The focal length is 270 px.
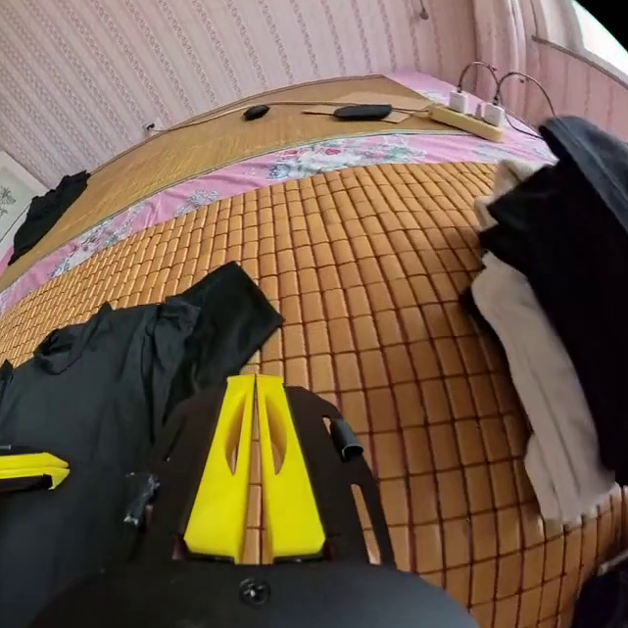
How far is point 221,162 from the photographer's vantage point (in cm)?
63.0

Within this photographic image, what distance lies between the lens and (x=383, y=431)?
217mm

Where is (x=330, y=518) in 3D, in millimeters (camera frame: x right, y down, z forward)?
(6, 49, 56)

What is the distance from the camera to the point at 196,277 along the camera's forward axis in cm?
36.9

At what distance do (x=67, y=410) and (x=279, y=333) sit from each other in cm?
33.2

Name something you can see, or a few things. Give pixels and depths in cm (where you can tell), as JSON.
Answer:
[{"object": "power strip", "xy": [468, 120]}, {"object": "shirt", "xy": [98, 407], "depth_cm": 26.6}, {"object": "bare mat", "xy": [372, 309], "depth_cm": 29.3}]

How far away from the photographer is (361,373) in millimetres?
252

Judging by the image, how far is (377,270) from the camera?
1.059 ft

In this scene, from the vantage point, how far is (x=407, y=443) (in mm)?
208

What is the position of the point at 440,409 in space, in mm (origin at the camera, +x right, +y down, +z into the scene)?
(113, 76, 221)

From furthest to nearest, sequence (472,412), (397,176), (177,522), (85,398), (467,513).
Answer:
1. (397,176)
2. (85,398)
3. (472,412)
4. (467,513)
5. (177,522)

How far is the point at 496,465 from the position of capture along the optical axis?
0.605 feet

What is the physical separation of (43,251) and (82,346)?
2.583ft

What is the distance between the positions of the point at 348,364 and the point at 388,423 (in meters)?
0.066

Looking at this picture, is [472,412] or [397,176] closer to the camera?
[472,412]

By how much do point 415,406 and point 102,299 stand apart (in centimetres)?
50.5

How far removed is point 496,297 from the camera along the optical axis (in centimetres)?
21.6

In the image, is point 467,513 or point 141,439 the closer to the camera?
point 467,513
